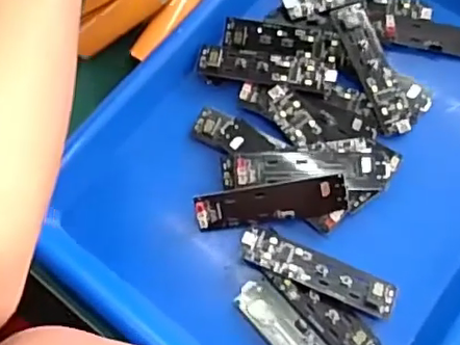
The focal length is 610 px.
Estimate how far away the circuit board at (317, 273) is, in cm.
35.4
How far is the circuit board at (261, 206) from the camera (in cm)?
36.7
